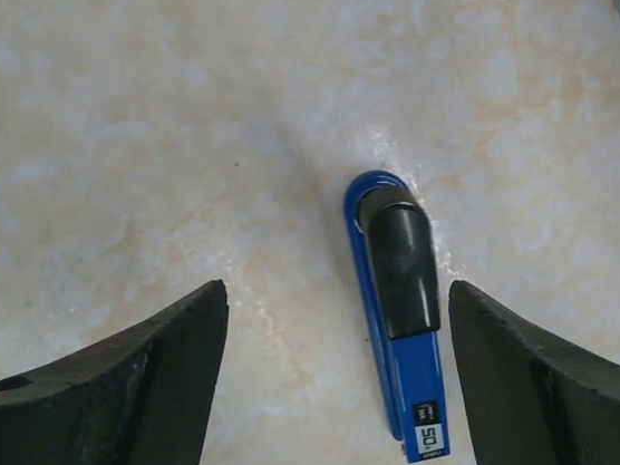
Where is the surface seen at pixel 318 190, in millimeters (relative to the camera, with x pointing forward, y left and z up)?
(257, -5, 23)

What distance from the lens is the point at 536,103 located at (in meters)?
0.25

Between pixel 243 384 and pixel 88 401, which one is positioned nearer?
pixel 88 401

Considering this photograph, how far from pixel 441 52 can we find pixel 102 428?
23.3cm

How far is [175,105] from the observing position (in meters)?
0.25

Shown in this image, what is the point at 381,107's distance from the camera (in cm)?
25.0

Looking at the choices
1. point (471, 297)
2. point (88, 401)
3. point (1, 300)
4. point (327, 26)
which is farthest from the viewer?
point (1, 300)

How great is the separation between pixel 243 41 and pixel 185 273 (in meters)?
0.12

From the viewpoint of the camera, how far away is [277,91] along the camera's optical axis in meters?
0.25

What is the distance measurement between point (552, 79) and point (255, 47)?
159 mm

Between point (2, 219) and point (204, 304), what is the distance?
186mm

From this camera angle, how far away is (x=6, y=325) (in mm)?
265

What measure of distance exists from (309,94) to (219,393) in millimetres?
171

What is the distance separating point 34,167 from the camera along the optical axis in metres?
0.25

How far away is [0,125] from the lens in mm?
247

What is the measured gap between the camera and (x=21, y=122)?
24.7 cm

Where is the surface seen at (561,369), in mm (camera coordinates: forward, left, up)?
(77, -42, -23)

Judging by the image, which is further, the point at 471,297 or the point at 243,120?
the point at 243,120

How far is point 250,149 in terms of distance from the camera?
252 millimetres

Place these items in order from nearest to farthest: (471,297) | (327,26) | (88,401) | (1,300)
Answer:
(88,401) → (471,297) → (327,26) → (1,300)

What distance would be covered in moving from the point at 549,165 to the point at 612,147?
3.9 cm

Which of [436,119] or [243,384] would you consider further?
[243,384]

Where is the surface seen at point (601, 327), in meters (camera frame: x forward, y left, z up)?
(0.275, -0.175, -0.057)
